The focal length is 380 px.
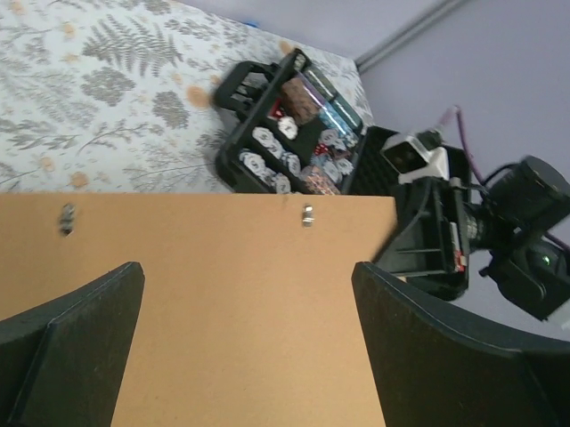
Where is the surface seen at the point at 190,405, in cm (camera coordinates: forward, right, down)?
(26.4, -6.8, 13.6)

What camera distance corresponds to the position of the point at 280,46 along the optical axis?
0.779 metres

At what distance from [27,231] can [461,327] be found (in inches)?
10.38

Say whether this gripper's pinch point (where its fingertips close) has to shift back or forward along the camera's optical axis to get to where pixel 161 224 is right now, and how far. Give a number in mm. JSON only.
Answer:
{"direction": "forward", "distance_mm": 141}

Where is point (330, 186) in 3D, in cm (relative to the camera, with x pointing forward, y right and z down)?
(62.2, 7.2, -4.3)

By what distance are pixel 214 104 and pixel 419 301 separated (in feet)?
1.832

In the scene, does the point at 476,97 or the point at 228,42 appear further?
the point at 476,97

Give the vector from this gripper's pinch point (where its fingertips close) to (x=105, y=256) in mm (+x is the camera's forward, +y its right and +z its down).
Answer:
(115, -114, 10)

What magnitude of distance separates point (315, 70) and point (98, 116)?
1.355ft

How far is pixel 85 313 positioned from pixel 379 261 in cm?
31.5

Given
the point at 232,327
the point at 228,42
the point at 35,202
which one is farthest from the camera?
the point at 228,42

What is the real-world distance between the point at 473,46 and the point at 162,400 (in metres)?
0.905

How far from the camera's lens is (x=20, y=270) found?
23.4cm

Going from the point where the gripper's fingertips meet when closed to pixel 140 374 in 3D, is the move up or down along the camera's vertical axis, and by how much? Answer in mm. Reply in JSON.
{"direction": "down", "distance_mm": 90}

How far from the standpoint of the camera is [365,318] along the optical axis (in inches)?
5.36

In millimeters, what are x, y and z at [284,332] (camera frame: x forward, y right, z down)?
(313, -1, 97)

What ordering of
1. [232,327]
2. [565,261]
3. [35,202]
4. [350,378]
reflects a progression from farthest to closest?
[565,261], [350,378], [232,327], [35,202]

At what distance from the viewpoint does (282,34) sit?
0.799 m

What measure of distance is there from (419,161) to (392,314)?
13.93 inches

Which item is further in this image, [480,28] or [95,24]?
[480,28]

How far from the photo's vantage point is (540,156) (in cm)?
78.5

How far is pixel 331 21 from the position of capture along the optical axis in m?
0.814

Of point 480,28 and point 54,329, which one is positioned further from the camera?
point 480,28

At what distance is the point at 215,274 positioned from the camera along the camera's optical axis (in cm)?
29.8

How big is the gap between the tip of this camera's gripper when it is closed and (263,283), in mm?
171

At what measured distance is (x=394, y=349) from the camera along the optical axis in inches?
4.27

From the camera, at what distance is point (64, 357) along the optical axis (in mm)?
82
